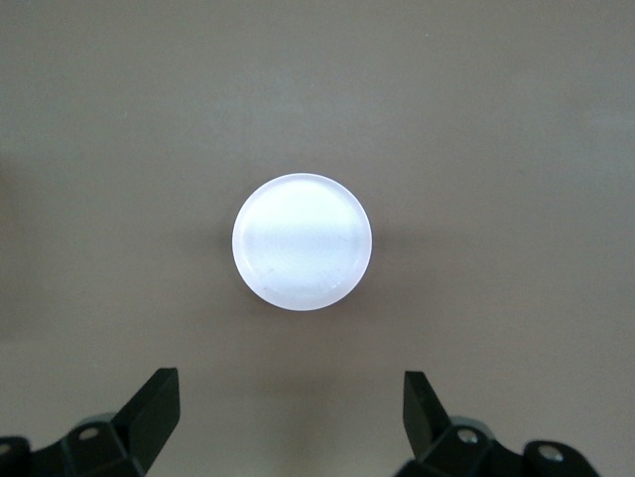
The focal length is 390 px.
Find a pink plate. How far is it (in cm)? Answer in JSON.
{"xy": [302, 241], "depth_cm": 52.6}
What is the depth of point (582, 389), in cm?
59.0
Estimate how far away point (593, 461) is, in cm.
60.5
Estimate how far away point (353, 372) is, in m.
0.565
